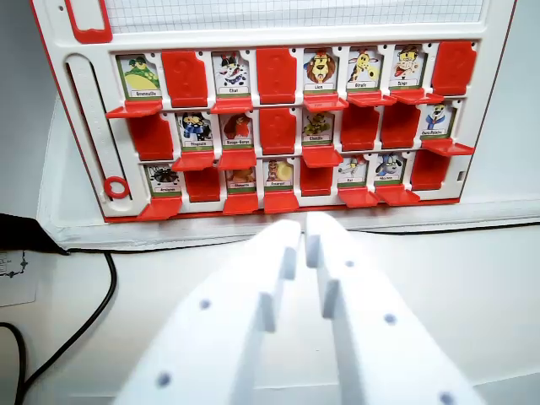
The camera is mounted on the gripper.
**Range to the red game board?**
8.3 inches

**Does the lion-ish card fit in 2 inches of space side to side? (yes/no)**
Yes

**The worktop — depth?**
10.5 inches

